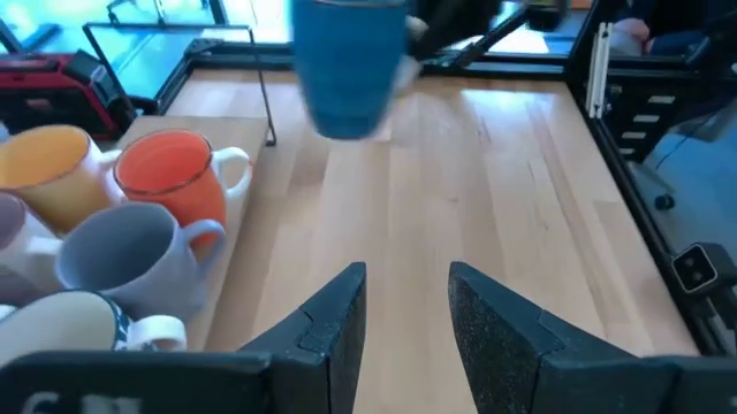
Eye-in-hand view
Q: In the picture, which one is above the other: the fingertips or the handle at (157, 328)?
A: the fingertips
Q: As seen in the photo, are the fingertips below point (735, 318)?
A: no
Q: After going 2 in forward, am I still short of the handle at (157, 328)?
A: yes
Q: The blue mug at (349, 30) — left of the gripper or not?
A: yes
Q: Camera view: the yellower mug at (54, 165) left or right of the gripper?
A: left
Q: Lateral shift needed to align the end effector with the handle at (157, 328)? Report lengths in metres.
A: 0.16 m left
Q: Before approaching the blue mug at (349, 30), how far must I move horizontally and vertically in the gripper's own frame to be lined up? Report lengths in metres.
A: 0.03 m left / 0.08 m up
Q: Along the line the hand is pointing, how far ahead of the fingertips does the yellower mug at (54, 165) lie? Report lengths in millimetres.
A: 259 mm
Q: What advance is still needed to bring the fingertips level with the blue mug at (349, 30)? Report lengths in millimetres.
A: 164 mm
